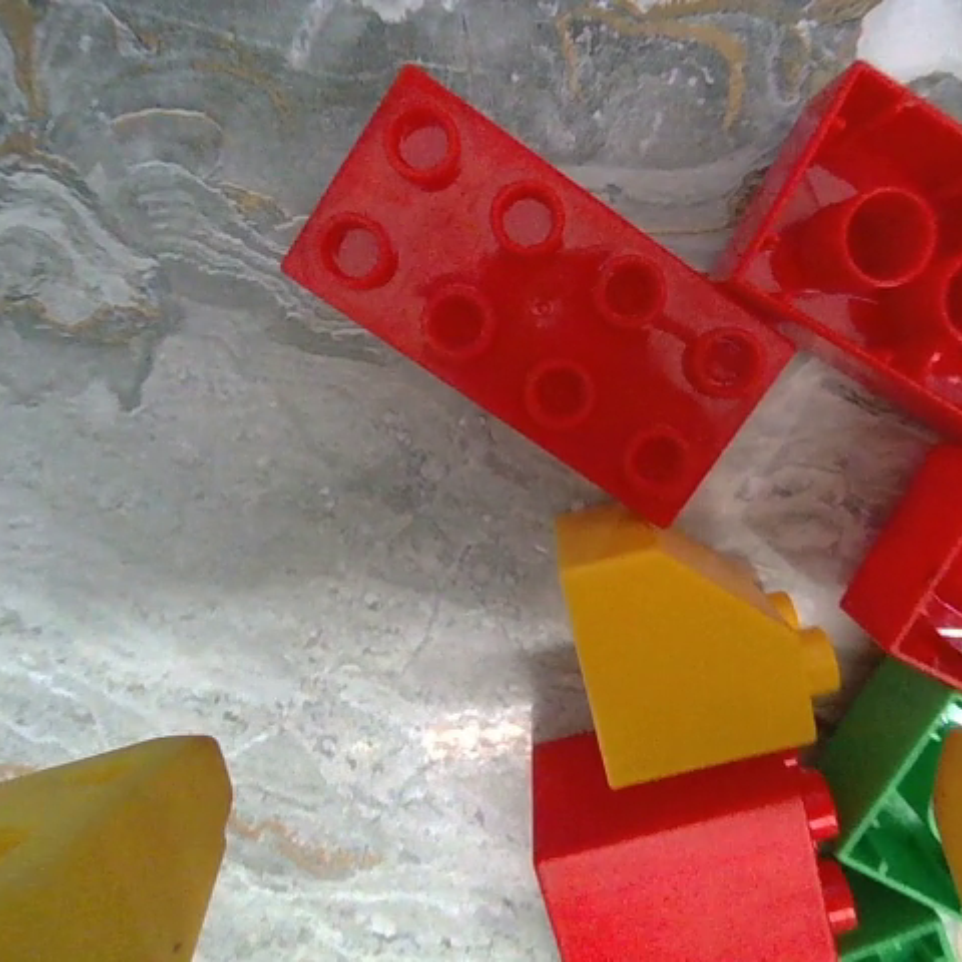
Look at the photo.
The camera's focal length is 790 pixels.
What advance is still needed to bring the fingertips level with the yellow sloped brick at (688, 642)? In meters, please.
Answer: 0.015 meters
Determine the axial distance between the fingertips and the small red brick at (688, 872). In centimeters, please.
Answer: 0.6 centimeters
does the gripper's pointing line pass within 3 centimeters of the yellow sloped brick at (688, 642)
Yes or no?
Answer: yes
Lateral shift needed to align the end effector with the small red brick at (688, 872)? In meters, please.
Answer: right by 0.015 meters
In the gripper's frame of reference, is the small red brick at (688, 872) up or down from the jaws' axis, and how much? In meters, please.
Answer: down by 0.024 meters
